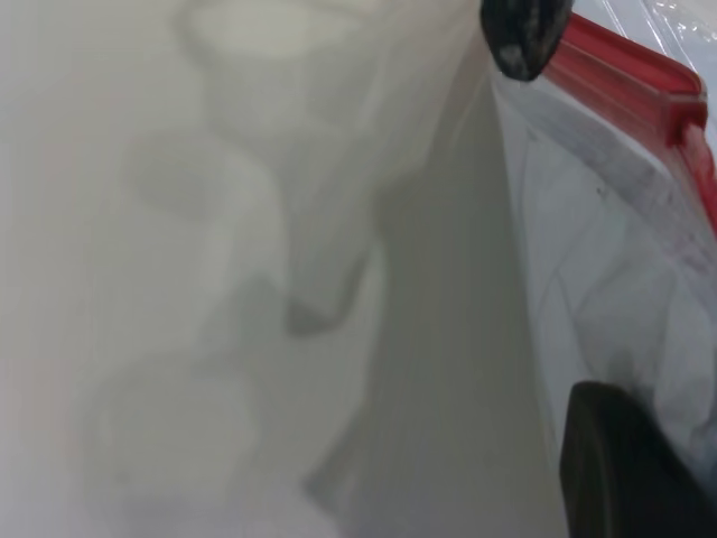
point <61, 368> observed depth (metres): 0.214
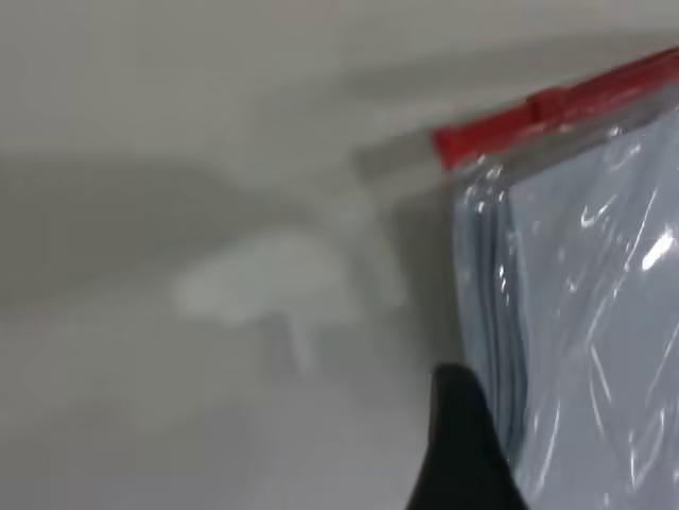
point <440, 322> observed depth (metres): 0.231
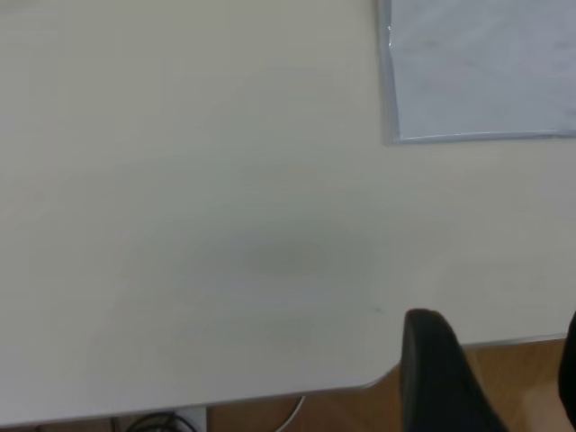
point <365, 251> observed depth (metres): 0.506
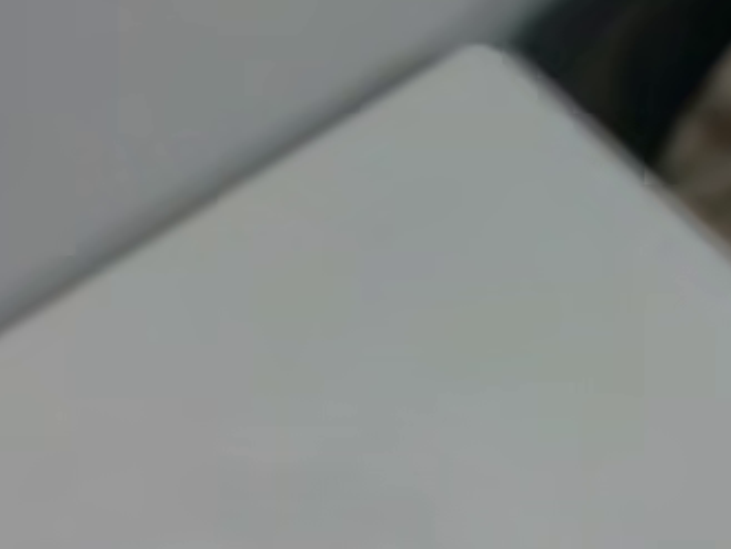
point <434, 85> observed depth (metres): 0.878
